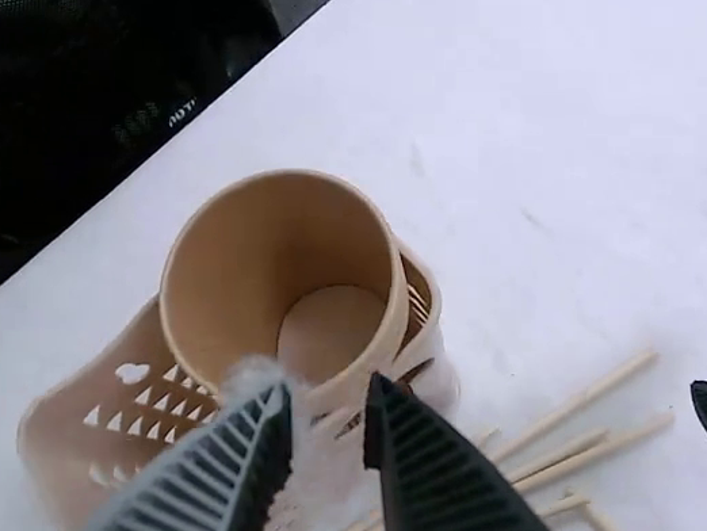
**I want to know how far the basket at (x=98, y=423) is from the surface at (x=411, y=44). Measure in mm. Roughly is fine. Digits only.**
278

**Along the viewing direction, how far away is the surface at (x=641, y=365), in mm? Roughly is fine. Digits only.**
313

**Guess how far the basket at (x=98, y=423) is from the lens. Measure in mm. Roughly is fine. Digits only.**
242

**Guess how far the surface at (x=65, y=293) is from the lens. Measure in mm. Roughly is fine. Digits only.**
398

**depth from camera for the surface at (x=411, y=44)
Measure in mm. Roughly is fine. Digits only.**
380

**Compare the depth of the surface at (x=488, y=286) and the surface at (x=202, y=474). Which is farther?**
surface at (x=488, y=286)

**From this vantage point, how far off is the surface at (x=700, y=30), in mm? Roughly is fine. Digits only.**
355

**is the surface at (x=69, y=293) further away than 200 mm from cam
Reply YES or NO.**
YES

